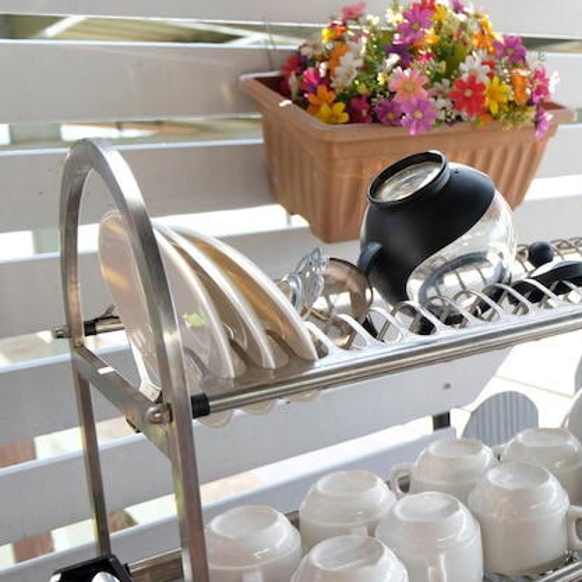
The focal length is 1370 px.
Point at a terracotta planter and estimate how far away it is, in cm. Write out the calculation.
Pixel: (363, 151)
Endpoints: (268, 157), (542, 157)
Apparent size = 542 − 268 = 274 px
Physical size ≈ 33.8 cm
Depth = focal length × physical size ÷ apparent size = 1370 × 33.8 ÷ 274 = 169.0 cm
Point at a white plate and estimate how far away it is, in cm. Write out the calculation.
Pixel: (184, 306)
Endpoints: (101, 222), (229, 418)
Apparent size = √((229 − 101)² + (418 − 222)²) = 234 px
Physical size ≈ 21.7 cm
Depth = focal length × physical size ÷ apparent size = 1370 × 21.7 ÷ 234 = 127.0 cm
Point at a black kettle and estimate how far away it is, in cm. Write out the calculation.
Pixel: (434, 230)
Endpoints: (362, 233), (514, 226)
Apparent size = √((514 − 362)² + (233 − 226)²) = 152 px
Physical size ≈ 15.6 cm
Depth = focal length × physical size ÷ apparent size = 1370 × 15.6 ÷ 152 = 140.6 cm
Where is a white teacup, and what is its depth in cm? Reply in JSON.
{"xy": [529, 519], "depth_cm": 134.4}
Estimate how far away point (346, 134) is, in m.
1.593
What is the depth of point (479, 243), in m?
1.423
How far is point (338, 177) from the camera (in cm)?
164.9
